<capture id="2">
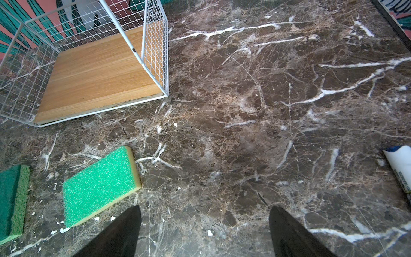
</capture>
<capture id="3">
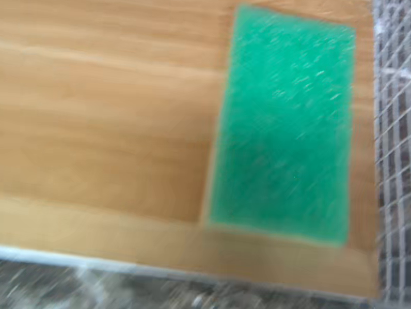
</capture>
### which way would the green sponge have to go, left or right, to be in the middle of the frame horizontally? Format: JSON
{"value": "left"}

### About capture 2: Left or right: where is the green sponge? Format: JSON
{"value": "left"}

